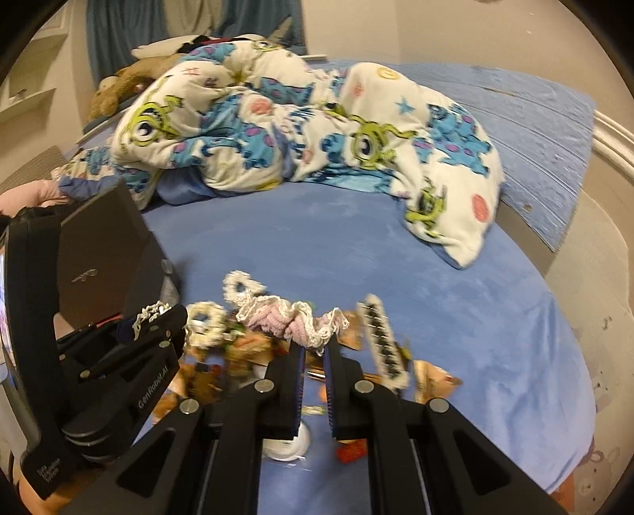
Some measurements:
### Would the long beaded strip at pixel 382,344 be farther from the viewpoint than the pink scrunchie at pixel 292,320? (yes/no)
Yes

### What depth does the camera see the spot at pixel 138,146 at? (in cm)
48.2 centimetres, roughly.

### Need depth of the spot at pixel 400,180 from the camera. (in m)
Roughly 0.518 metres from the viewpoint.

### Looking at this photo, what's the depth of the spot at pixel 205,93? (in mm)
502 millimetres.

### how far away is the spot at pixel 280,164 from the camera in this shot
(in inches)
Roughly 25.5 inches from the viewpoint.

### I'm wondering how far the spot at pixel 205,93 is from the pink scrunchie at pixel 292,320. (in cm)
The distance is about 72.0 centimetres.

